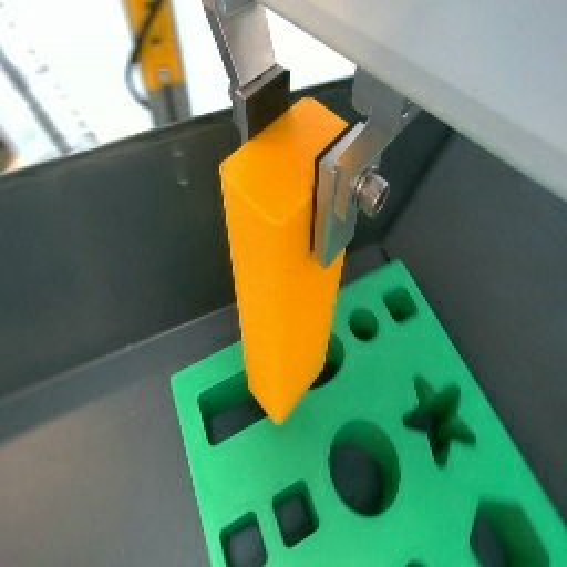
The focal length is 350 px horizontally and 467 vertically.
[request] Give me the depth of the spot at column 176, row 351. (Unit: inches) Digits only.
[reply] 13.7
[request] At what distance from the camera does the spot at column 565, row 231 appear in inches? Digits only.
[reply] 11.3
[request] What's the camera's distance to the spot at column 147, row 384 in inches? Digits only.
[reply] 13.1
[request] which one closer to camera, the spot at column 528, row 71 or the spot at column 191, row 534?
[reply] spot at column 528, row 71
